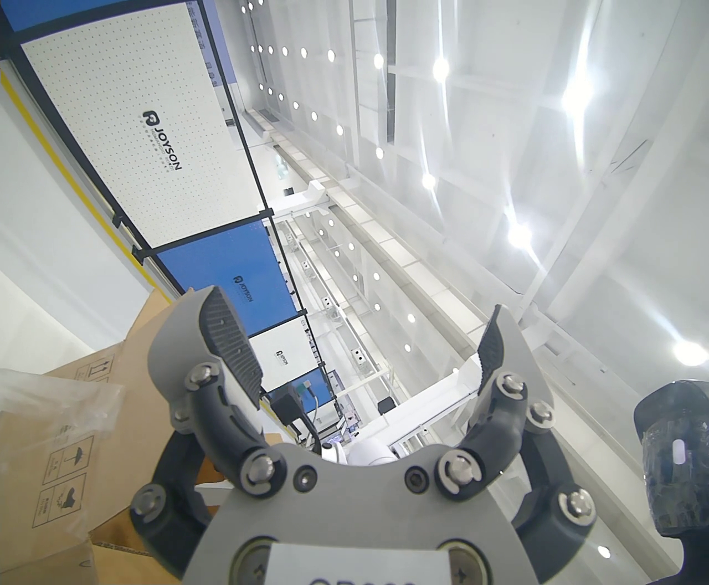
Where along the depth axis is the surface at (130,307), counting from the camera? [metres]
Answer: 1.78
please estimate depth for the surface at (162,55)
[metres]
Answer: 1.50
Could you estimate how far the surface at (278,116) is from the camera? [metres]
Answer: 12.56
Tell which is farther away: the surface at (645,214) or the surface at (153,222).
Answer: surface at (645,214)
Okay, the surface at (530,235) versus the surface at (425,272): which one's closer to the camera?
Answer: surface at (530,235)
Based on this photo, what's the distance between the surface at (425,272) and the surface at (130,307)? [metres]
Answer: 7.75
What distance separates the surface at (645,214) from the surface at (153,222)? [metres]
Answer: 6.43
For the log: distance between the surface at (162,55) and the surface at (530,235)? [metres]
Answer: 6.65
